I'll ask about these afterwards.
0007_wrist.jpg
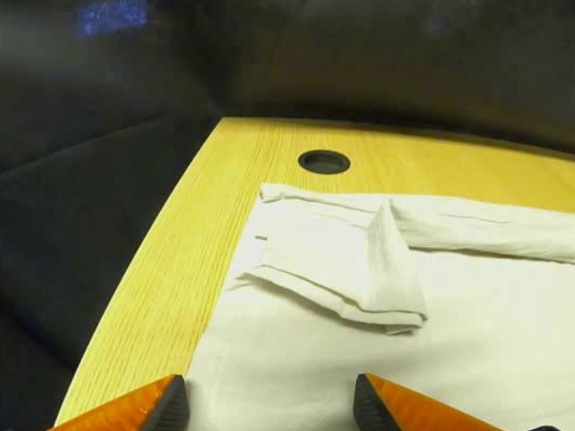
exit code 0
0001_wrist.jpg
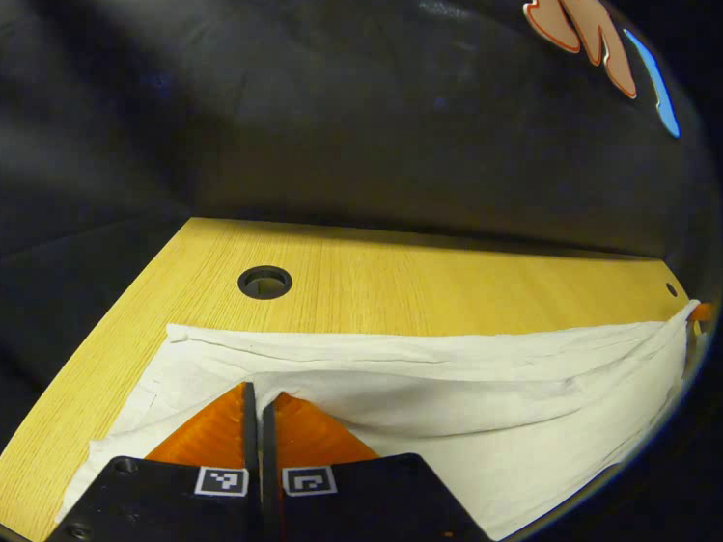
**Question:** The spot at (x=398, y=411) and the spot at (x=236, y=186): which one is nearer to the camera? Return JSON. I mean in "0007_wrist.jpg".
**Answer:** {"result": "spot at (x=398, y=411)"}

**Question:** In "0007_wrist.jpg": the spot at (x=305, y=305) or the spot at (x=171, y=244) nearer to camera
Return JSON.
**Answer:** {"result": "spot at (x=305, y=305)"}

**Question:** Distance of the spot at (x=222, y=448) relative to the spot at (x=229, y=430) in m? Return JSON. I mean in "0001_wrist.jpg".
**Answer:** {"result_m": 0.012}

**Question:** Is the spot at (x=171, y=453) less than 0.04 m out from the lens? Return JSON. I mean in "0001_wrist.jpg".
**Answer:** {"result": false}

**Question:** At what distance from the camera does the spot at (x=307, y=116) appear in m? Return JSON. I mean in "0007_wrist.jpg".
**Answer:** {"result_m": 0.417}

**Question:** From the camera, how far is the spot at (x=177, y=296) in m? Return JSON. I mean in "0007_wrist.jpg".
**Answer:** {"result_m": 0.193}

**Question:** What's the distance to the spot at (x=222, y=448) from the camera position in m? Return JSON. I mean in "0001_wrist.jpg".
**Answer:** {"result_m": 0.082}

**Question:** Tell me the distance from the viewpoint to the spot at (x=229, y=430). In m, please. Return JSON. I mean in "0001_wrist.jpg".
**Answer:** {"result_m": 0.094}

